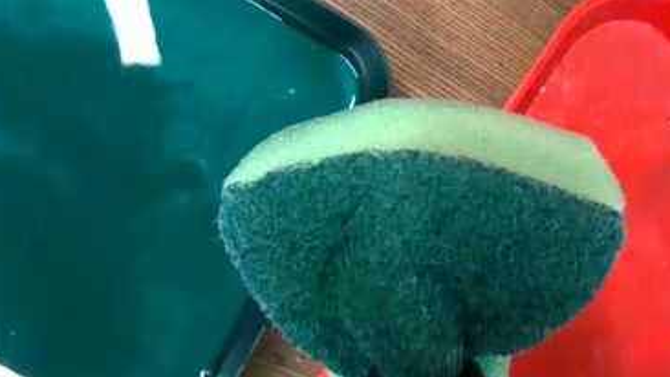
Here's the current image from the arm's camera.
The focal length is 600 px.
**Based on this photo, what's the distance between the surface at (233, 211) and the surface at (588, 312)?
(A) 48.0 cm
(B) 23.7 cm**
B

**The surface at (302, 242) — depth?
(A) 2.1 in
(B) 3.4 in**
B

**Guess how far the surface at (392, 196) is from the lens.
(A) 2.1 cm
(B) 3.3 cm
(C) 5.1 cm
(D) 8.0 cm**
D

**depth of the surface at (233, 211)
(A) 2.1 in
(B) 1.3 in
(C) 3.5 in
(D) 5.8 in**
C

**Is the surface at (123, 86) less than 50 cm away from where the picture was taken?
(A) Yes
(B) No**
A

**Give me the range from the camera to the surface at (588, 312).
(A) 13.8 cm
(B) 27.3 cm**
B

